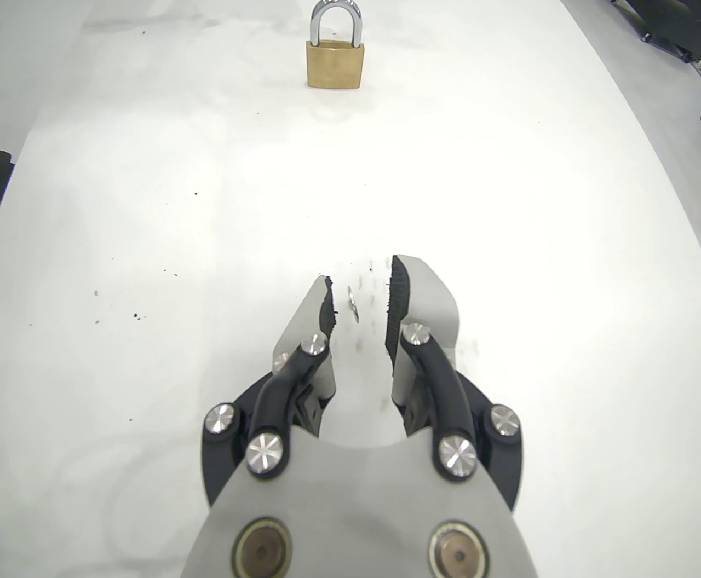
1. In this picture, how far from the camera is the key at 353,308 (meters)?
0.157 meters.
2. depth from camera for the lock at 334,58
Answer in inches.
7.8 inches.
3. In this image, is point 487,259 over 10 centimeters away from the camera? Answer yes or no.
Yes.
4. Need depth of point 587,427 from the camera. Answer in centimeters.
15.1 centimeters.
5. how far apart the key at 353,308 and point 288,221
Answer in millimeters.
72 millimeters.
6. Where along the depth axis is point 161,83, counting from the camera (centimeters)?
20.4 centimeters.
